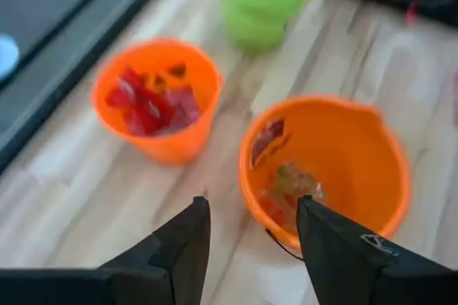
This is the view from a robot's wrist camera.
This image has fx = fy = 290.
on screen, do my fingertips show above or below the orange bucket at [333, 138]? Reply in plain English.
In the shot, the fingertips are below the orange bucket at [333, 138].
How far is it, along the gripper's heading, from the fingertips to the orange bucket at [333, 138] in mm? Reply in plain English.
For the fingertips to be even with the orange bucket at [333, 138], the arm must advance 235 millimetres.
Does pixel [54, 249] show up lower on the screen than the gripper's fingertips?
Yes.
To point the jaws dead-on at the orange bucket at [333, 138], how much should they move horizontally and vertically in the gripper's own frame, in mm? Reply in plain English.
The alignment correction needed for the orange bucket at [333, 138] in gripper coordinates is 115 millimetres to the right and 38 millimetres down.
